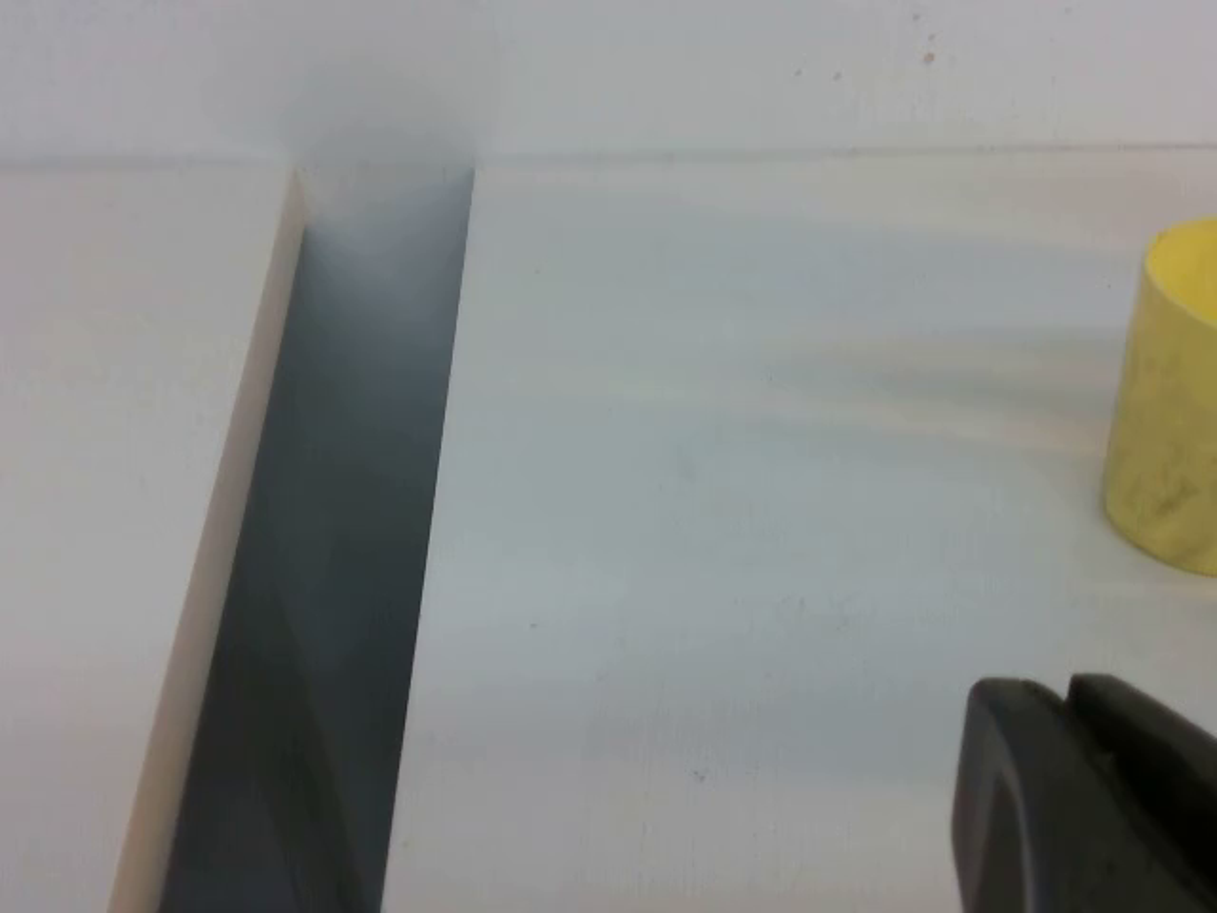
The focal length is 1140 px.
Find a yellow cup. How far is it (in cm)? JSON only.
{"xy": [1170, 407], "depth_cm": 31.3}
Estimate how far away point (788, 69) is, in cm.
53.8
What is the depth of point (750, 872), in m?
0.271
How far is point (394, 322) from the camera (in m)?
0.614
